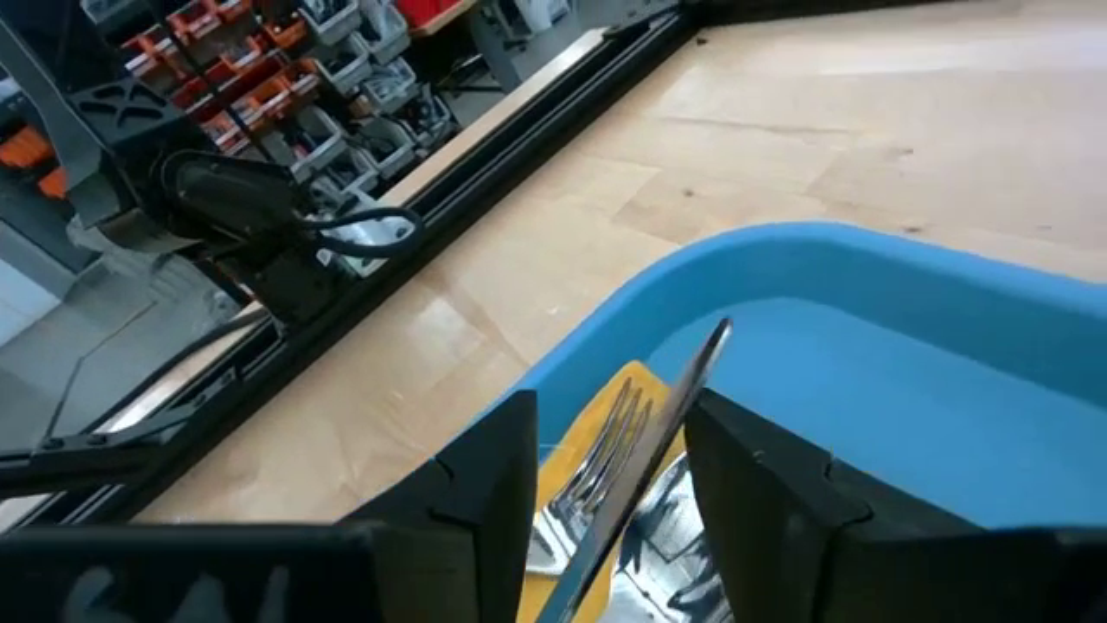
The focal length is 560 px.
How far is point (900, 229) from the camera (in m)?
0.21
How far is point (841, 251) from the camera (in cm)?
18.6
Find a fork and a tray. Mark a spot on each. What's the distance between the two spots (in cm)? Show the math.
Fork: pixel (563, 520), depth ≈ 17.6 cm
Tray: pixel (917, 348), depth ≈ 17.1 cm
Offset in the image plane ≈ 12.2 cm
Depth offset = 17.6 - 17.1 = 0.5 cm
Total distance = √(offset in the image plane² + depth offset²) = √(12.2² + 0.5²) = 12.2 cm
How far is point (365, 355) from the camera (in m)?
0.34
